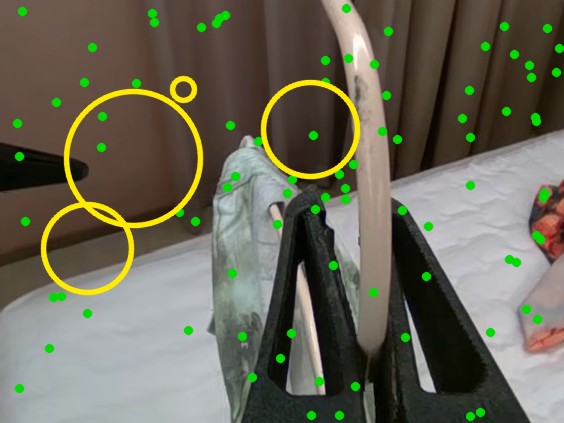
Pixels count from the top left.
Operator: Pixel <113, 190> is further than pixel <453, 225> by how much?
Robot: 80 centimetres
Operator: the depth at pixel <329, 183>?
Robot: 215 centimetres
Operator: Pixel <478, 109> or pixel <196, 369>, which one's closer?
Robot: pixel <196, 369>
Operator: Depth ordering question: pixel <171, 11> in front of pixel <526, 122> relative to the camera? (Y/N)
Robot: Y
